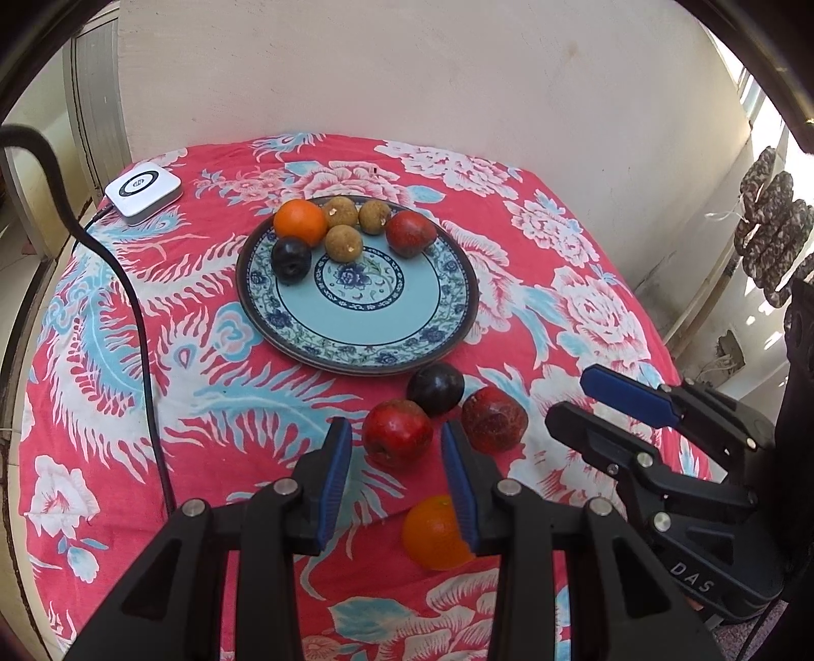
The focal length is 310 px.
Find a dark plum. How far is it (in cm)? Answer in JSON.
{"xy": [436, 389], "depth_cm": 14.0}
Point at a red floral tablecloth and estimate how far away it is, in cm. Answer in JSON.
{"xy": [157, 356], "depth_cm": 13.5}
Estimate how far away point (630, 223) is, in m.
0.547
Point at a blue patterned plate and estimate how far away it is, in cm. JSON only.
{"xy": [438, 326], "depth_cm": 18.0}
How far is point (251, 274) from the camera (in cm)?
16.5
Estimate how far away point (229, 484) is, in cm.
11.5
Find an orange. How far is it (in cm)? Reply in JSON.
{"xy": [432, 534], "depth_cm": 10.1}
